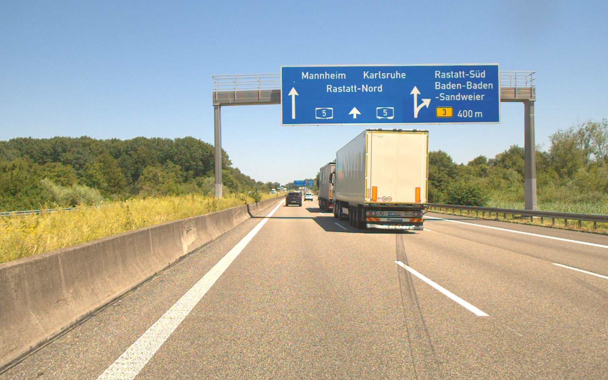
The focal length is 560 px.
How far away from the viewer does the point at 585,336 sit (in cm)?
624

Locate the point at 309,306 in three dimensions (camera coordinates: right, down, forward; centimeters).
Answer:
(7, 152, 777)

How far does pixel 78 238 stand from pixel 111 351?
2.73 meters

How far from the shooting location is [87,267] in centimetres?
726

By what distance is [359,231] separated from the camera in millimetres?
22812

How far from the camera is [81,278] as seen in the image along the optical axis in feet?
23.1

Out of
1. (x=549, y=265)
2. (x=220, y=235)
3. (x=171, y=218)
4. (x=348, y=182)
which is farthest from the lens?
(x=348, y=182)

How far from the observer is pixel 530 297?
8684 mm

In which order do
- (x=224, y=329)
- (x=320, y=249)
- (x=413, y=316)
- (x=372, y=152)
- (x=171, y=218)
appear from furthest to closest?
(x=372, y=152) → (x=320, y=249) → (x=171, y=218) → (x=413, y=316) → (x=224, y=329)

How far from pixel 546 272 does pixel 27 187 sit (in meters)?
54.9

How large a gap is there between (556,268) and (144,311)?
8.99 m

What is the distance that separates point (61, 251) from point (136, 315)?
3.85ft

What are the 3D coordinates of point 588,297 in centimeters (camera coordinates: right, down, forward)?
(444, 160, 880)

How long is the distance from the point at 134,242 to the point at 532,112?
3140cm

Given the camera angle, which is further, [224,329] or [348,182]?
[348,182]

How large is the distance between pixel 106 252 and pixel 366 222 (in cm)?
1700

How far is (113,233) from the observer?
913cm

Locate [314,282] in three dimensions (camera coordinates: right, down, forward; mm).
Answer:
(186, 1541, 9921)

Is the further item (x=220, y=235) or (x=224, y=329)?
(x=220, y=235)

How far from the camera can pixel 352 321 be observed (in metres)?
6.83

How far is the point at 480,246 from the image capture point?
17237 millimetres

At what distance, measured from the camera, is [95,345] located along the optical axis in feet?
18.3

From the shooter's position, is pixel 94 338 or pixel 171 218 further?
pixel 171 218
